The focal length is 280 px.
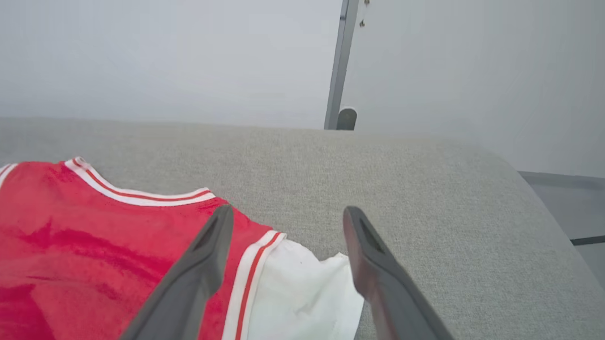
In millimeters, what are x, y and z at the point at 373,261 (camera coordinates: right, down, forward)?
(21, 27, 84)

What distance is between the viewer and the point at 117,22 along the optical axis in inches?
18.10

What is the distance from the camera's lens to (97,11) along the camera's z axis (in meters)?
0.444

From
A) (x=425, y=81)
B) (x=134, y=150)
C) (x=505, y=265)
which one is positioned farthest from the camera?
(x=425, y=81)

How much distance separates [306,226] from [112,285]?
169 millimetres

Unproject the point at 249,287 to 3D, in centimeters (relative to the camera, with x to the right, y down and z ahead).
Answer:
(-4.1, 9.1, 21.6)

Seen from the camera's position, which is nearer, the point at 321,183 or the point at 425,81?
the point at 321,183

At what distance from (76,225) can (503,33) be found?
0.743 m

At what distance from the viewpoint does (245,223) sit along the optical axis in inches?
10.35

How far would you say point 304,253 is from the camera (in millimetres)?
236

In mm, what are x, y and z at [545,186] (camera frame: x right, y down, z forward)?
(742, 52, 880)

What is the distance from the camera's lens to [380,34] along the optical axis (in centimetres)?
55.0

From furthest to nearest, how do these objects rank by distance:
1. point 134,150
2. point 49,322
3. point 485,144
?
point 485,144 → point 134,150 → point 49,322

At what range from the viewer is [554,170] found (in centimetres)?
81.8

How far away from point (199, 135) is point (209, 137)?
0.014 meters

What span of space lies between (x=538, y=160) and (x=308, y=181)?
79.6cm

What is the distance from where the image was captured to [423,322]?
0.216ft

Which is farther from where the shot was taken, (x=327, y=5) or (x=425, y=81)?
(x=425, y=81)

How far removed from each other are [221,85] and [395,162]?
37.4 cm

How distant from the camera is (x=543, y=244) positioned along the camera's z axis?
307mm

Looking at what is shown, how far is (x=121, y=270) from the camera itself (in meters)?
0.212

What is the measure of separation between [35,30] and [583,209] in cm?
141.9

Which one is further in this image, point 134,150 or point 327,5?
point 327,5
